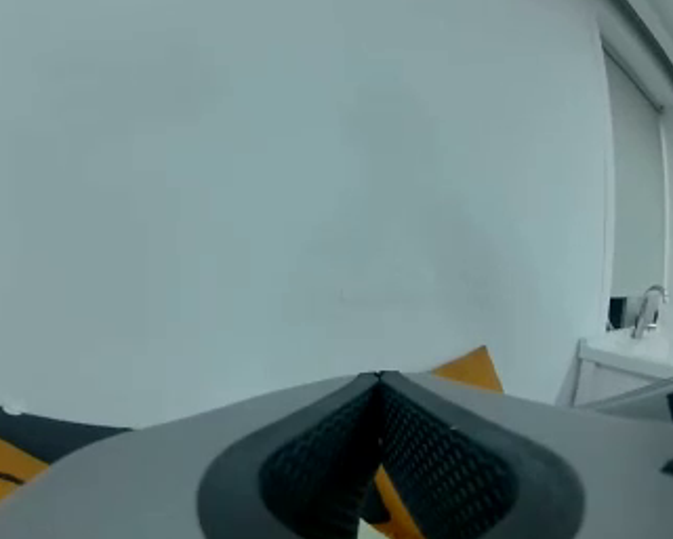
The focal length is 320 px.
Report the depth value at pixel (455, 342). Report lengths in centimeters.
76.5 centimetres.
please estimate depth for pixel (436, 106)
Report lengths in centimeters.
69.4 centimetres.
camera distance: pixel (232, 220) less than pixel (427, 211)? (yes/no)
Yes.
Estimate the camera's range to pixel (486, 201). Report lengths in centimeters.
76.9 centimetres.
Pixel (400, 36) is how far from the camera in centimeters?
64.7 centimetres.
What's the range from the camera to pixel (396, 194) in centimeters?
67.7 centimetres.
